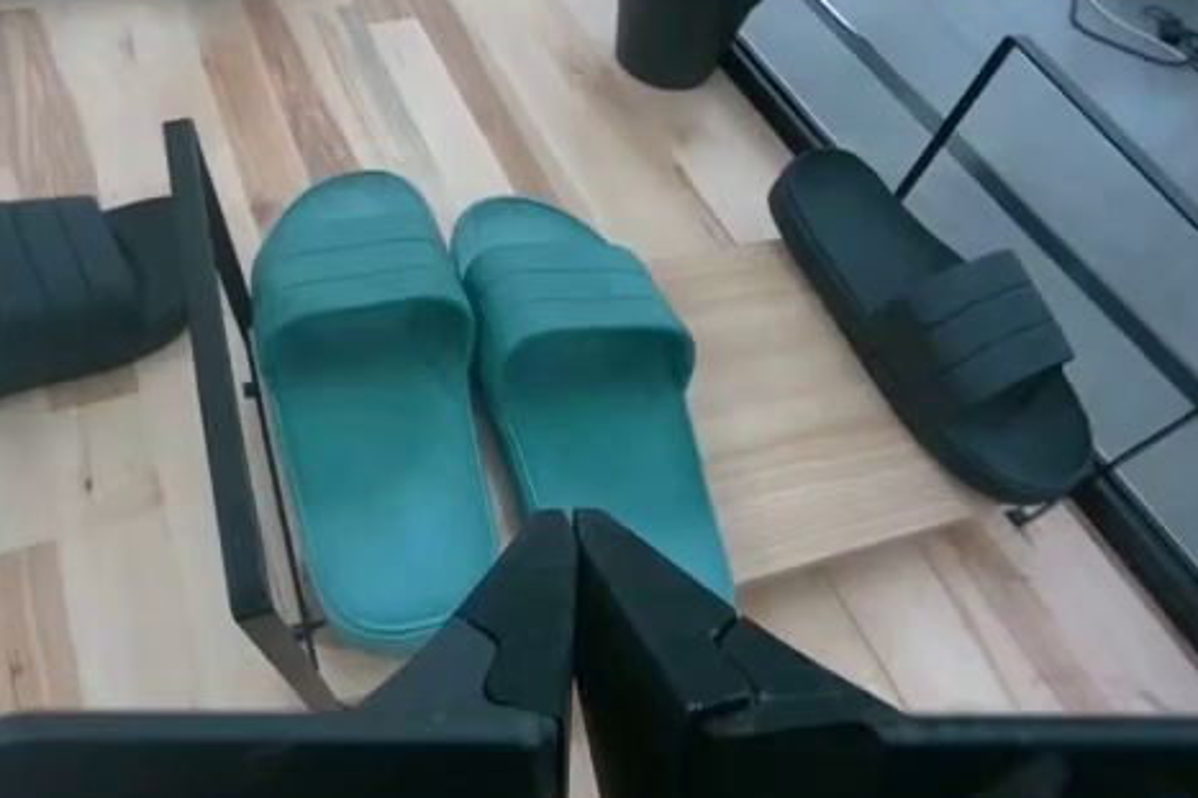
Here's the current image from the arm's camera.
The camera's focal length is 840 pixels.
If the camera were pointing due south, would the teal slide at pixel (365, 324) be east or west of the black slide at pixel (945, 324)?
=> east
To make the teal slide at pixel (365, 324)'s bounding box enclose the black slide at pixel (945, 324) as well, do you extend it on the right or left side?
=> right
